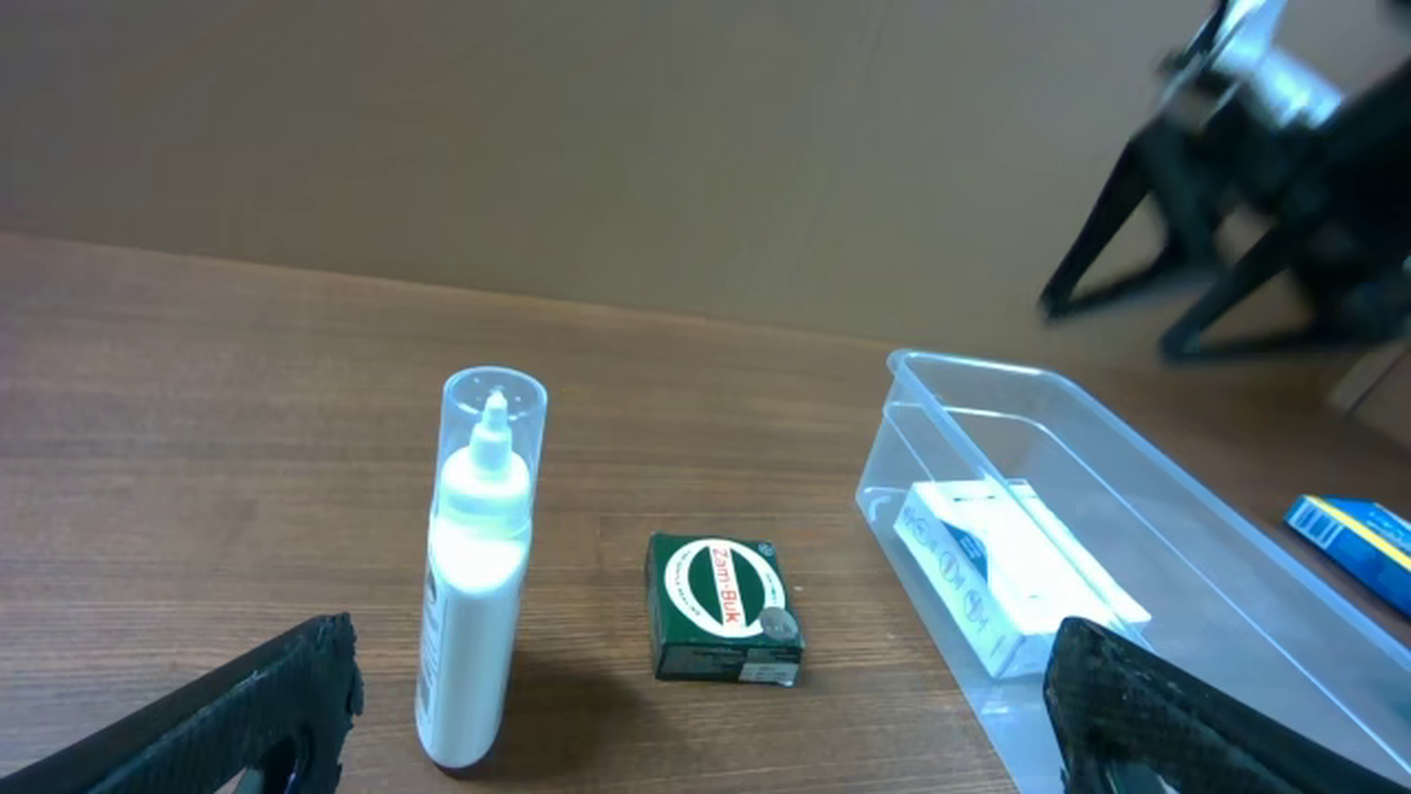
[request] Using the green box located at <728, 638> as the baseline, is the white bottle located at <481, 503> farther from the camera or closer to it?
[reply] closer
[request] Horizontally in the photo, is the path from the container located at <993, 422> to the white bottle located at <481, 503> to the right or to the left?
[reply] left
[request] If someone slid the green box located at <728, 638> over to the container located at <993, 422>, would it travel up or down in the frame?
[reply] up
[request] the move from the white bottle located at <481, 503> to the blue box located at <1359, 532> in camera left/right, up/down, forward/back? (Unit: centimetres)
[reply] right: 53.7 cm; down: 6.7 cm; forward: 31.1 cm
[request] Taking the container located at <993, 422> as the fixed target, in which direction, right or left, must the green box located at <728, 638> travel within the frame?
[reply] right
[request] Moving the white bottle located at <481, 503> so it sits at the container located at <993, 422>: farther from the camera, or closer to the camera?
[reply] farther
